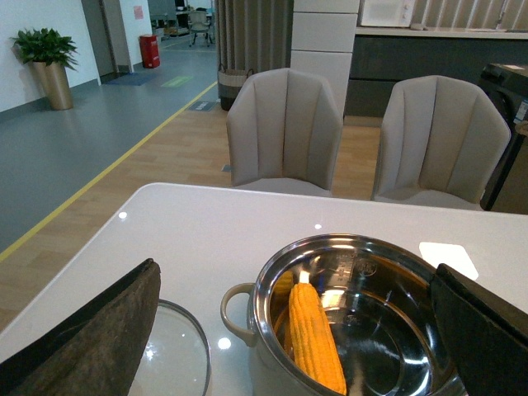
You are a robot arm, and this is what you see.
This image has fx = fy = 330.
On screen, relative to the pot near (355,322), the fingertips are higher.
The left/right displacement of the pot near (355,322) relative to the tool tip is 11.7 cm to the right.
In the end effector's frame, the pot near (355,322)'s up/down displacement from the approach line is 29.7 cm down.
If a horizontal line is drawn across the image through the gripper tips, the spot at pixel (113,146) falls above it.
